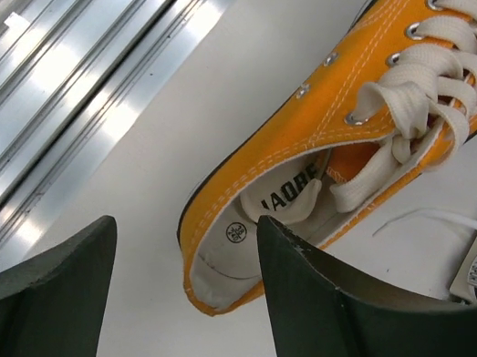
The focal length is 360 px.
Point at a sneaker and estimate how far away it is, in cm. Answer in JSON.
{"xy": [391, 104], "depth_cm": 13.8}
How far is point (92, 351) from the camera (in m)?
0.116
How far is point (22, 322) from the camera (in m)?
0.068
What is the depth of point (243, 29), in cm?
30.5
